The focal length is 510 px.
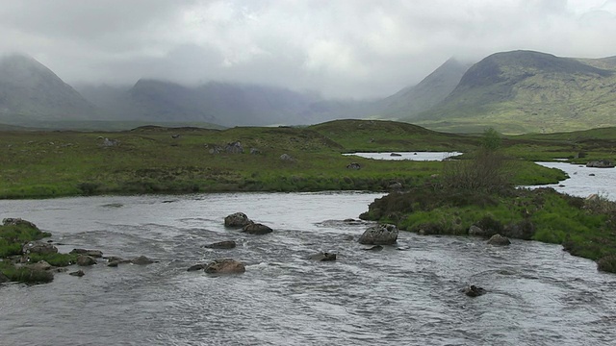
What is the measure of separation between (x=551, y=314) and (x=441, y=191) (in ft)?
105

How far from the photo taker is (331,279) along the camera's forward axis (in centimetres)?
3209

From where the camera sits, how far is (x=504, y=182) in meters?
61.2

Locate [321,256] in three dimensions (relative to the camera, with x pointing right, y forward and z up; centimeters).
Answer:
(103, 3747, -615)

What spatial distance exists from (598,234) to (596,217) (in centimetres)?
342

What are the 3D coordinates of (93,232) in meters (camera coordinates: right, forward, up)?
(-19.92, 47.19, -5.51)

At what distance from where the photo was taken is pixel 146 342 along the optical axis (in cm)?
2228

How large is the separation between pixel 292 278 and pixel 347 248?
9576 mm

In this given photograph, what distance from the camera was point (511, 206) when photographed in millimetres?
50750

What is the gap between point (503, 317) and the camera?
83.8 ft

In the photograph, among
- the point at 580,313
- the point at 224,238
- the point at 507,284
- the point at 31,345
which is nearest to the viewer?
the point at 31,345

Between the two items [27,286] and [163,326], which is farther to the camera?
[27,286]

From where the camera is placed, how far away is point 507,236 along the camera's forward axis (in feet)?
148

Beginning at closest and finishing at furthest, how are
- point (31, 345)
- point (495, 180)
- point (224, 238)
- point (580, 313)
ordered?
point (31, 345), point (580, 313), point (224, 238), point (495, 180)

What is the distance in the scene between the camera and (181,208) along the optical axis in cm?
6319

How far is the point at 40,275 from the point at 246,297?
13.0 meters

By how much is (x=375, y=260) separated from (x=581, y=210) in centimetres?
2416

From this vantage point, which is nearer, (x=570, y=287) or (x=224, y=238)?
(x=570, y=287)

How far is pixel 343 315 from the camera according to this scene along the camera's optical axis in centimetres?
2584

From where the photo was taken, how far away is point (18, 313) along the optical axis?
25.2m

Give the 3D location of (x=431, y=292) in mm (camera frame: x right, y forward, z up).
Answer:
(7182, 29453, -6959)

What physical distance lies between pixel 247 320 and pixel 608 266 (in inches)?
978

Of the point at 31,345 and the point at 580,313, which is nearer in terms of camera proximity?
the point at 31,345
